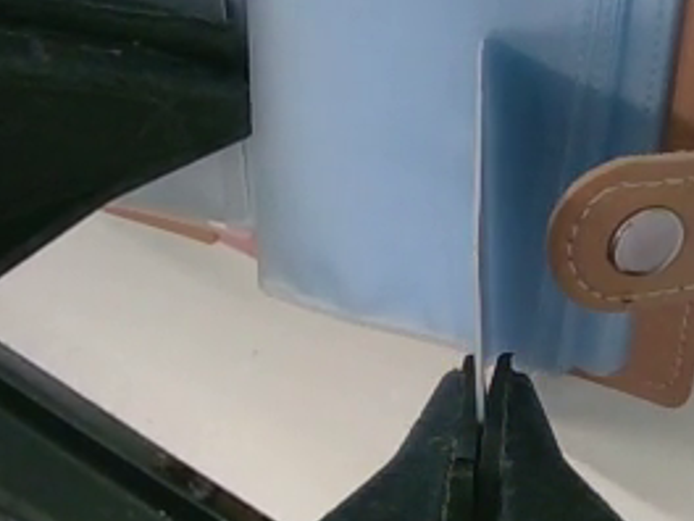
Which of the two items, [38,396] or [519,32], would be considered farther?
[38,396]

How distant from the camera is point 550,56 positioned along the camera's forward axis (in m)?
0.140

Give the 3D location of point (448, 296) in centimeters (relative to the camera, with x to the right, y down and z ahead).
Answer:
(1.7, 0.6, 17.2)

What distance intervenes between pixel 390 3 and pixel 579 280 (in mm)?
52

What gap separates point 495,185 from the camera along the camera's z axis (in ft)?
0.501

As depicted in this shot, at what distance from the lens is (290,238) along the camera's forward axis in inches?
7.32

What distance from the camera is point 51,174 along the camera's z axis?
170mm

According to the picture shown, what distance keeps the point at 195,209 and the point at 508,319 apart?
0.232 feet

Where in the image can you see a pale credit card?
(482, 224)

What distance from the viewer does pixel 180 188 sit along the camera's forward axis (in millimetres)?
204

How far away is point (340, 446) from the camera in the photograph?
0.236 meters

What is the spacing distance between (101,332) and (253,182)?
0.296 feet

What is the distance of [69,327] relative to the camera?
0.885ft

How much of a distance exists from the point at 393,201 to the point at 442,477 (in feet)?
0.237

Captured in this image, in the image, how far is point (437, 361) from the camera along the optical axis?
203mm

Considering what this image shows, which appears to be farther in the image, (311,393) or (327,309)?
(311,393)

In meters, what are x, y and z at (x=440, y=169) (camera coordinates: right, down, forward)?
(0.015, -0.014, 0.159)

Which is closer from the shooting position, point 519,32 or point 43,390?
point 519,32
